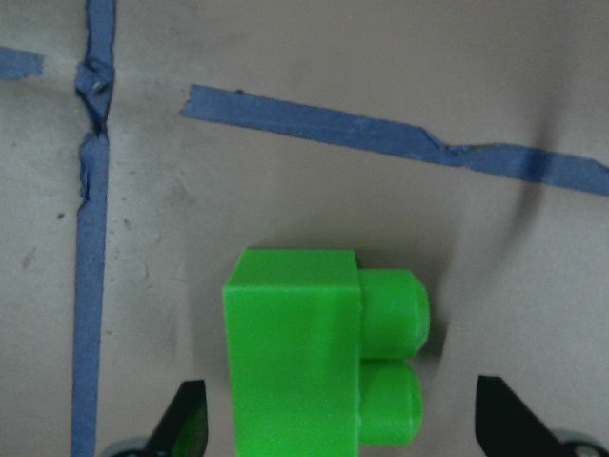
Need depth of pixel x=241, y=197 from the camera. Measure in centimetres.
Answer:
Looks like 14.5cm.
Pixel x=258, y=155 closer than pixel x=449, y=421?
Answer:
Yes.
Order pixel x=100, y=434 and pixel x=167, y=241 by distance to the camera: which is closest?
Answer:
Pixel x=167, y=241 sits closer.
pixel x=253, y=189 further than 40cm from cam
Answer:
No.
